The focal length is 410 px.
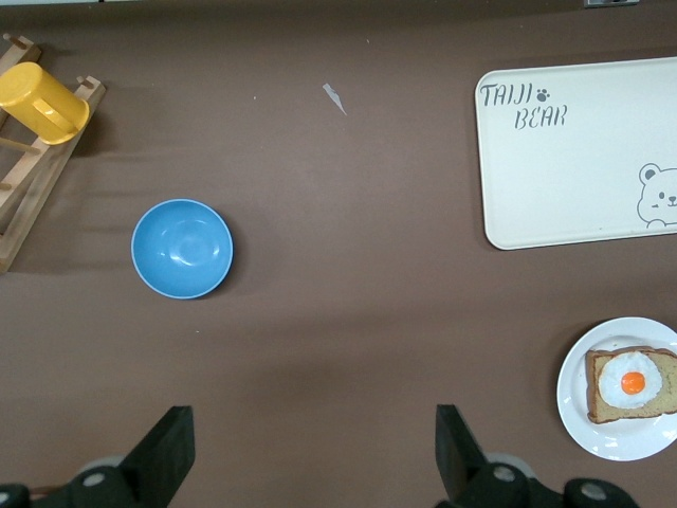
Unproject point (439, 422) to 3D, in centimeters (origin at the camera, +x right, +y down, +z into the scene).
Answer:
(3.5, 5.9, 14.6)

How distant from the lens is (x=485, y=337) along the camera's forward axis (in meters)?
0.62

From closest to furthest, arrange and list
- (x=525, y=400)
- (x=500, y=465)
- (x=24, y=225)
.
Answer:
1. (x=500, y=465)
2. (x=24, y=225)
3. (x=525, y=400)

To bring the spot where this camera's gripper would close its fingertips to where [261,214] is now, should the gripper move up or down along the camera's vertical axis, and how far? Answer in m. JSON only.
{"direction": "up", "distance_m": 0.127}

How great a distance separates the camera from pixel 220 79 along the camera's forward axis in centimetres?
58.6

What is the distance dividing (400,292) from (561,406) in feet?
0.97

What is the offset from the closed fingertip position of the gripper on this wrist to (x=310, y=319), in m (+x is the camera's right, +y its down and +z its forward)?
(-0.037, 0.028, 0.446)

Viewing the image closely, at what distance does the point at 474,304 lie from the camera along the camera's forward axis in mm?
622

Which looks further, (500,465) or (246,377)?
(246,377)

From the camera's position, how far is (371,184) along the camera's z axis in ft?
1.99

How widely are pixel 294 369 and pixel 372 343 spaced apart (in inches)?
4.87

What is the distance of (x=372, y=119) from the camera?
60.0 cm

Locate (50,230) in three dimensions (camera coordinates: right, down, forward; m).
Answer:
(-0.420, -0.041, 0.585)

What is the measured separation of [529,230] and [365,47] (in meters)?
0.36

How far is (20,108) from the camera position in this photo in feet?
1.54

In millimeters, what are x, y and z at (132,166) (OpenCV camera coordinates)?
(-301, -132, 586)

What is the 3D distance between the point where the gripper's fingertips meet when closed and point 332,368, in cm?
46.3

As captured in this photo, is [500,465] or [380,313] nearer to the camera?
[500,465]

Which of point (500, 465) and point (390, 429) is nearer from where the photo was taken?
point (500, 465)

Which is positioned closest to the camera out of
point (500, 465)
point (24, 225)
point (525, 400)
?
point (500, 465)

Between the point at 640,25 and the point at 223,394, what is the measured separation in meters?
0.83

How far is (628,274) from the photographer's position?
632 millimetres

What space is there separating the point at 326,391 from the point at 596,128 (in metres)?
0.57

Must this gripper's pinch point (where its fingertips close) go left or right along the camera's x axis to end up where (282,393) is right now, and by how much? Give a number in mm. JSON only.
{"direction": "left", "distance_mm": 78}

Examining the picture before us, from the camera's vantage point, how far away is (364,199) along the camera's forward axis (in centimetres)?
60.6

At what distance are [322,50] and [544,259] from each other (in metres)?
0.46

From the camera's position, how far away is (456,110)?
1.987ft
